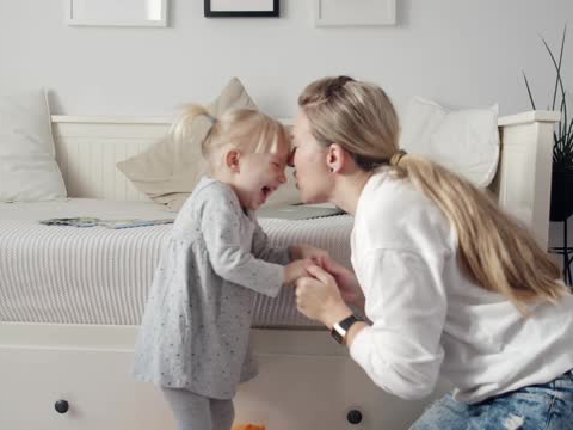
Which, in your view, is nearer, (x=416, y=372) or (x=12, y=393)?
(x=416, y=372)

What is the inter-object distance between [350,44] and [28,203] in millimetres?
1212

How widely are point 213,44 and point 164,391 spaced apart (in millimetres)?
1480

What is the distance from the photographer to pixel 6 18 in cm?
251

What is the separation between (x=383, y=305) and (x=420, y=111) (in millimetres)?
1398

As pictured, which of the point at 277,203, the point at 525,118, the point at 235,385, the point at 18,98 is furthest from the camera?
the point at 18,98

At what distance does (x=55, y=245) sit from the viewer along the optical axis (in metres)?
1.48

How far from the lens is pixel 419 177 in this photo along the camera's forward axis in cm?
104

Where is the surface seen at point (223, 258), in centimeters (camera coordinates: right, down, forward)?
(-11, 8, 122)

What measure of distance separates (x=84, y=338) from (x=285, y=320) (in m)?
0.44

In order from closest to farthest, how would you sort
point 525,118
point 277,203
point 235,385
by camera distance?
point 235,385, point 525,118, point 277,203

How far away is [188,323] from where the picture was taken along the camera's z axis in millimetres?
1257

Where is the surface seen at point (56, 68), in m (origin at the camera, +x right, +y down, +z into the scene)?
(-0.84, -0.53, 2.51)

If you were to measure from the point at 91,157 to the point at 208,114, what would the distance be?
1.29 m

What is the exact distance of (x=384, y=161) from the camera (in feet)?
3.69

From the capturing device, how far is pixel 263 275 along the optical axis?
1.25 m

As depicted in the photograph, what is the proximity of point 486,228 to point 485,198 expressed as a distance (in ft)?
0.24

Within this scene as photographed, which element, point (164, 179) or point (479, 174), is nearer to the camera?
point (479, 174)

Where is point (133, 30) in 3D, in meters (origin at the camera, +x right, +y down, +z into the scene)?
(-0.55, -0.66, 2.46)

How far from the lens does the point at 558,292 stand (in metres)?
1.02

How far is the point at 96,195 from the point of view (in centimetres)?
251

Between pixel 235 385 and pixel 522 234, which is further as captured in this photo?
pixel 235 385

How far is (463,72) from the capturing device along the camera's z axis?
2379mm
